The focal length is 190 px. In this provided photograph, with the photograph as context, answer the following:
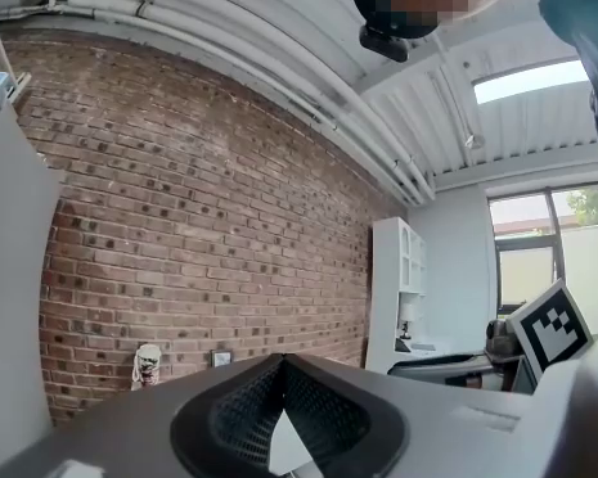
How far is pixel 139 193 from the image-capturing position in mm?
658

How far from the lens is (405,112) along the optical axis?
5.210 ft

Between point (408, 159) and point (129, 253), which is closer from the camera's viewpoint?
point (129, 253)

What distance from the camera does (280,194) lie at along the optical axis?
1165mm

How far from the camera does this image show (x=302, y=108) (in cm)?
136.2

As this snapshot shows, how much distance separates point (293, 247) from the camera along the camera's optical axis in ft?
3.848

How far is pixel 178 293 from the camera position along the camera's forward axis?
0.707 metres

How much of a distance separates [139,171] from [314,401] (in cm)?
97.8

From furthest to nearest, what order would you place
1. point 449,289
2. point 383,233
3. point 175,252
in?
1. point 449,289
2. point 383,233
3. point 175,252

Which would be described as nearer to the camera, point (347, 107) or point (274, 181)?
point (274, 181)

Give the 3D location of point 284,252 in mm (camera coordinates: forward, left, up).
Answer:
(1121, 81, -77)

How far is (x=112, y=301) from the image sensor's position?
1.725 feet

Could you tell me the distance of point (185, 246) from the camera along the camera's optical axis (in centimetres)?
76.2

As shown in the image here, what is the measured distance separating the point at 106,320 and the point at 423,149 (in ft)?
9.843

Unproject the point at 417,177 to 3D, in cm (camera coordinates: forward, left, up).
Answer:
(196.2, -128.4, 68.3)

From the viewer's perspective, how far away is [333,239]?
144.3 cm

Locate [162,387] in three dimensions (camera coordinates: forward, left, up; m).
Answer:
(0.057, 0.058, -0.063)

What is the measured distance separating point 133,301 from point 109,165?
1.902 ft

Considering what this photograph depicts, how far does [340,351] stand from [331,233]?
907 millimetres

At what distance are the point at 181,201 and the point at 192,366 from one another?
0.754 meters

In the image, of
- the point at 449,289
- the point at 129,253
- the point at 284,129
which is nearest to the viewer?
the point at 129,253

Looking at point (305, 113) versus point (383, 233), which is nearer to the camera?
point (305, 113)

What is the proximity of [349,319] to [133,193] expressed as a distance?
1594mm
